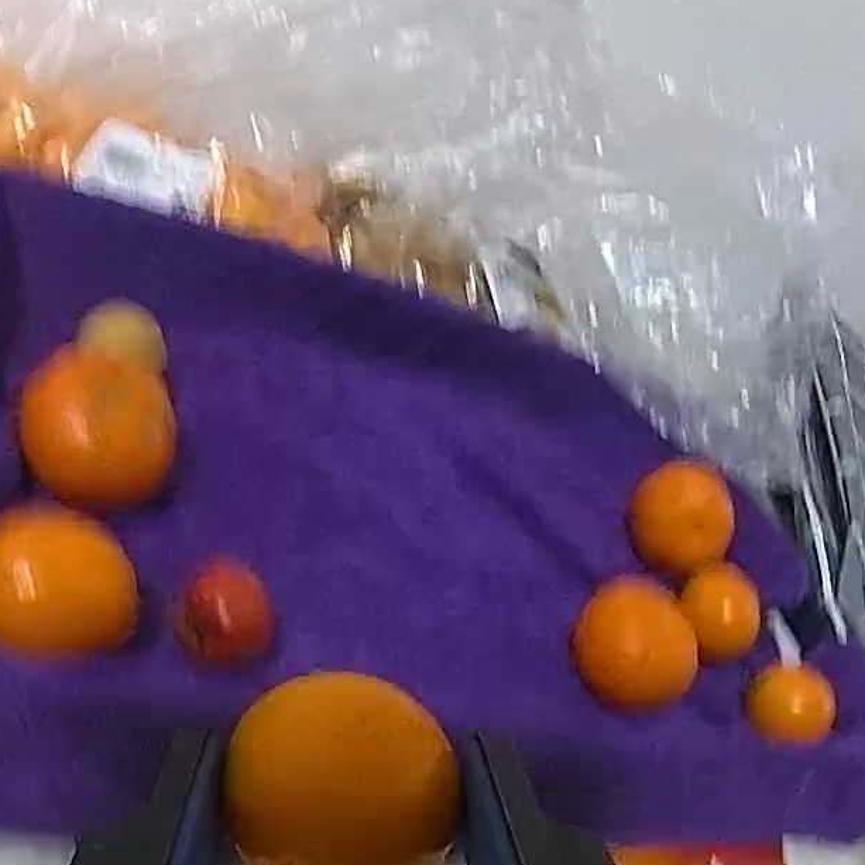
Using the wrist camera's axes, express the position of the purple towel at 384,457 relative to the small red fruit at 227,610 as left/right, up/down and forward/back distances. Report lengths in centimetres.

4.0 cm to the right, 4.3 cm up, 11.0 cm forward

Is the small red fruit at 227,610 too wide for the robot's fingers, which open to 5.3 cm?

No

